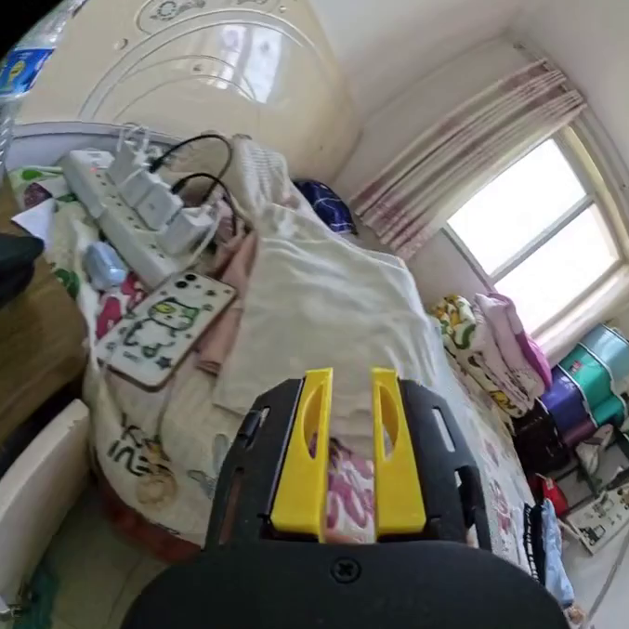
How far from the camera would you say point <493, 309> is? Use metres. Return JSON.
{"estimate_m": 1.410}

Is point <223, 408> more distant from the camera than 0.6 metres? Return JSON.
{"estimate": false}

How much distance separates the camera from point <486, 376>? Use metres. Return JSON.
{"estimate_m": 1.444}

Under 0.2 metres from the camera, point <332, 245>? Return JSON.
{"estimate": false}

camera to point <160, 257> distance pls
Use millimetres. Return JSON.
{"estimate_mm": 327}

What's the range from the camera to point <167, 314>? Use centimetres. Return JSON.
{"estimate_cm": 28.8}

